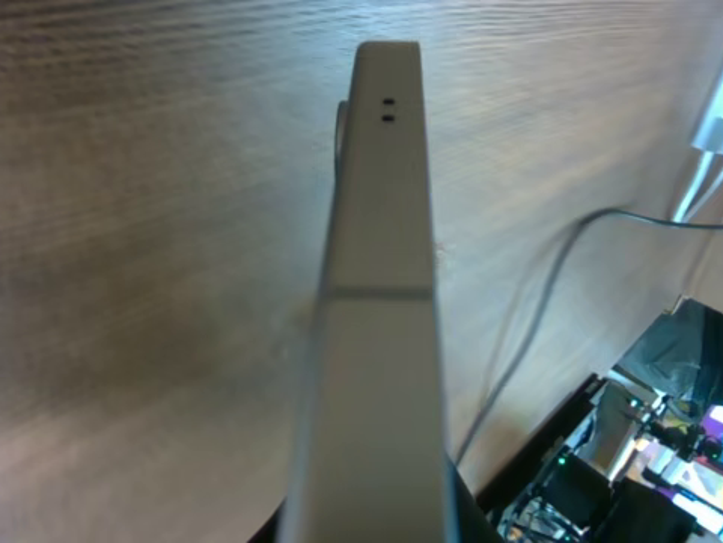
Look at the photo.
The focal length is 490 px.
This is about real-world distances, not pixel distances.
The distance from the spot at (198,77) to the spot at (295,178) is 0.038 m.
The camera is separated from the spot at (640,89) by 0.272 m.
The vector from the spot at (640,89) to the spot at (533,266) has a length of 0.118 m.
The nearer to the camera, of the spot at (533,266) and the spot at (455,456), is the spot at (533,266).
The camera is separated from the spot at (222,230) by 0.127 m.
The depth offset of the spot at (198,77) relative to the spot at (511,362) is -0.245 m.
